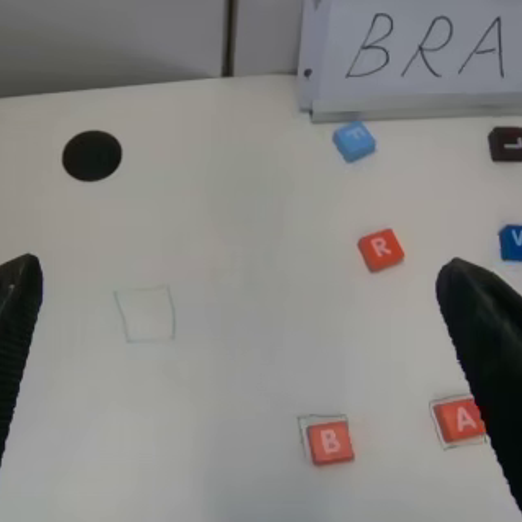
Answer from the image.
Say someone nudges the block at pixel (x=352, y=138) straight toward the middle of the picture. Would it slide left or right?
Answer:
left
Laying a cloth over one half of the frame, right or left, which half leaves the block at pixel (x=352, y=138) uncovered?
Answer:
left
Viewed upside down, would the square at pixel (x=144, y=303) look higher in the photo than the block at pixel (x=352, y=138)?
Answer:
yes
